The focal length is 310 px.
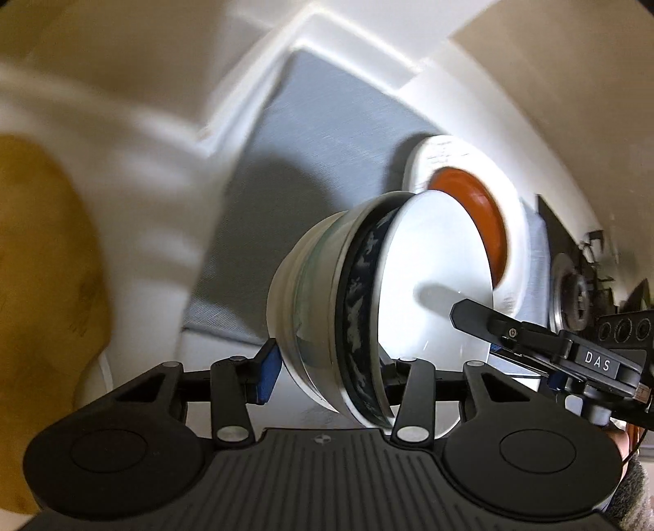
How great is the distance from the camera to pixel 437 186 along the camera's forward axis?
0.310 m

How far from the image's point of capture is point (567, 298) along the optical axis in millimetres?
447

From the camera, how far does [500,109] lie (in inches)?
16.27

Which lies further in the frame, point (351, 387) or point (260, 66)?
point (260, 66)

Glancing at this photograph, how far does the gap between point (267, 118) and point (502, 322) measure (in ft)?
0.810

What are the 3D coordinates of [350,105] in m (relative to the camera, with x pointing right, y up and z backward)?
(0.026, 0.178, -0.283)

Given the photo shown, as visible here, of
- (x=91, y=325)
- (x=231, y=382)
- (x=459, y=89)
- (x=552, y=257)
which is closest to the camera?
(x=231, y=382)

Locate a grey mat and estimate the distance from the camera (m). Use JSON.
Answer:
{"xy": [327, 135], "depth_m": 0.270}

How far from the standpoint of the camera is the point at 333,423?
24.5 centimetres

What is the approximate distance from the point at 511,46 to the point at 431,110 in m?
0.192

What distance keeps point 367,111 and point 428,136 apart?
0.089 m

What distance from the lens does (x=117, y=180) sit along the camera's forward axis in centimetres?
19.1

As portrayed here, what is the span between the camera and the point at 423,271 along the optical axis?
18.2cm

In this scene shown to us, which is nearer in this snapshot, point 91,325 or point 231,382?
point 231,382

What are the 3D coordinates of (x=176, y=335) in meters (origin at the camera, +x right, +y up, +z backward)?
(-0.109, -0.043, -0.203)

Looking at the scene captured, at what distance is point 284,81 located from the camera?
25.0 cm

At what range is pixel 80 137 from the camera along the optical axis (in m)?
0.172

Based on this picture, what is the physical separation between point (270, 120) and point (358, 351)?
22.4 centimetres

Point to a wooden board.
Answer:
(41, 262)
